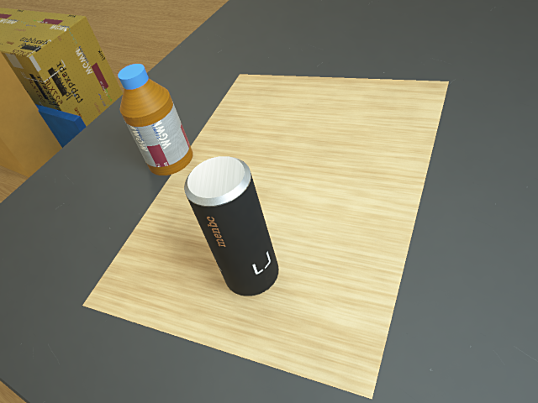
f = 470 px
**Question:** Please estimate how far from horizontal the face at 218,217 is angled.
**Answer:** 90 deg

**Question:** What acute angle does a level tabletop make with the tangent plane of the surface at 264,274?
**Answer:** 90 deg

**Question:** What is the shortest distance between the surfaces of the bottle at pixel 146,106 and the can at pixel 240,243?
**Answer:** 0.164 metres

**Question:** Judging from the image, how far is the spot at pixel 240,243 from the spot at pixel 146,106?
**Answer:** 0.223 metres

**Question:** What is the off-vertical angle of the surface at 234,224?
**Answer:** 0 deg

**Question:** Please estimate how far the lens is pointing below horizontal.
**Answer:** 46 deg

